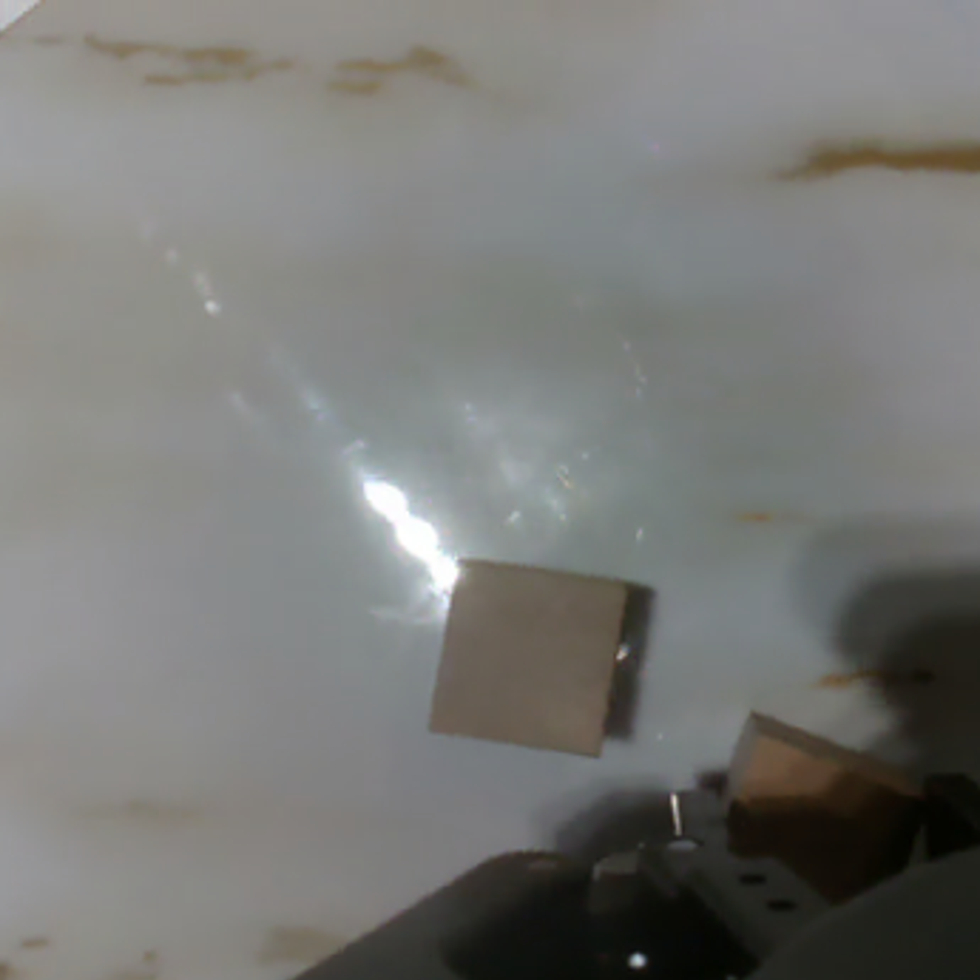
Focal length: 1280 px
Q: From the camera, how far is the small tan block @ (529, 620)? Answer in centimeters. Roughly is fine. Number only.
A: 21
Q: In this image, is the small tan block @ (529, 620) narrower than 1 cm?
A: No
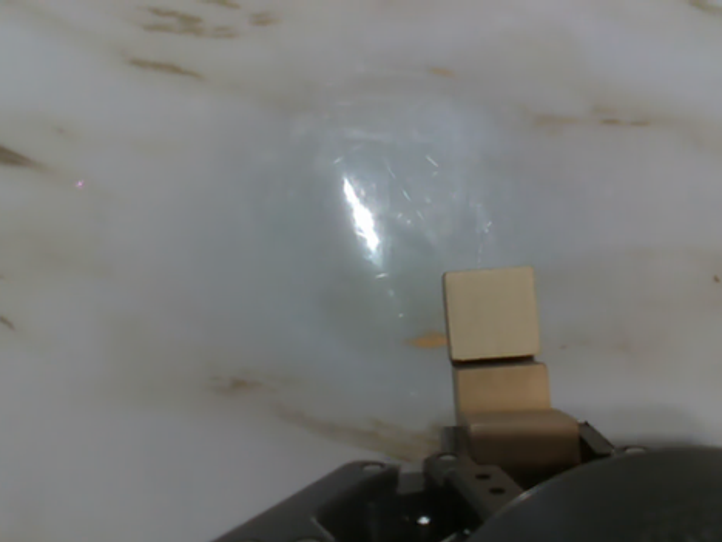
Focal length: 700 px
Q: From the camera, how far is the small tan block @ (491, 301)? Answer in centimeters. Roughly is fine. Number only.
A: 23
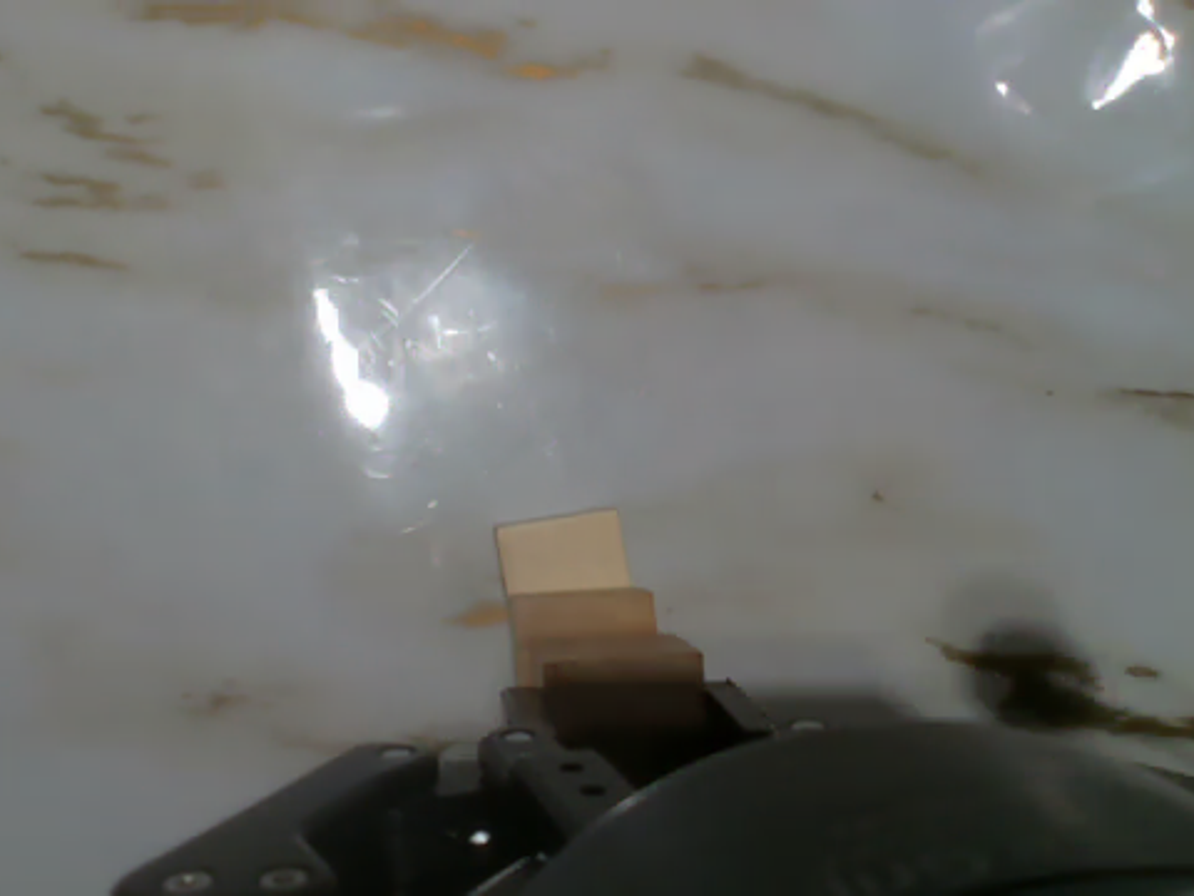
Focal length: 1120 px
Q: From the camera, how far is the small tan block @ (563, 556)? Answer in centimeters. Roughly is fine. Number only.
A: 29
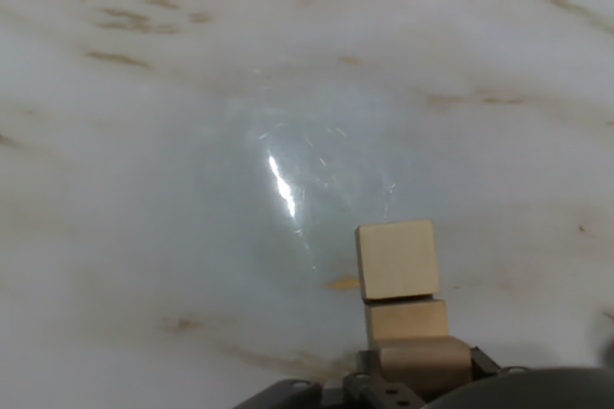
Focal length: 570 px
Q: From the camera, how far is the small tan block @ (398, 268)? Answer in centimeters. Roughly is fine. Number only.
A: 23
